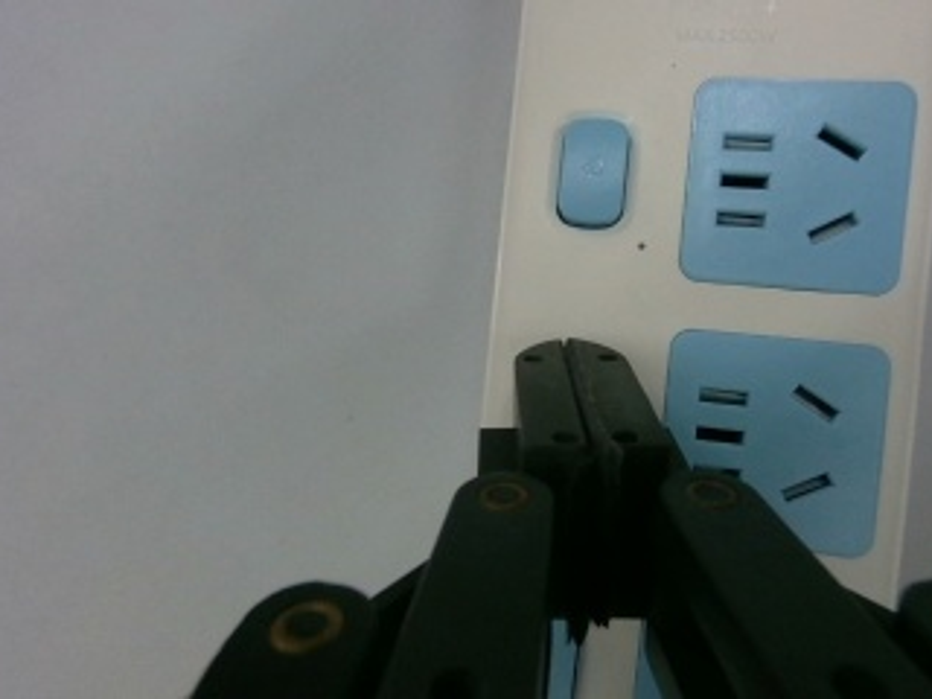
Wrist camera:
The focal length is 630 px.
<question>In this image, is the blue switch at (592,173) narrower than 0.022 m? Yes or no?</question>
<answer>yes</answer>
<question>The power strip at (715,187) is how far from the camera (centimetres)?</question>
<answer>That's 10.5 cm.</answer>
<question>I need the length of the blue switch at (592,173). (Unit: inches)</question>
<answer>0.7 in.</answer>
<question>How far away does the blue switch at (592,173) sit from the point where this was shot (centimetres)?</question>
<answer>Approximately 10.8 cm.</answer>
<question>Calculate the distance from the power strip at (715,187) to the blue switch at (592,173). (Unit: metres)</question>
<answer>That's roughly 0.020 m.</answer>
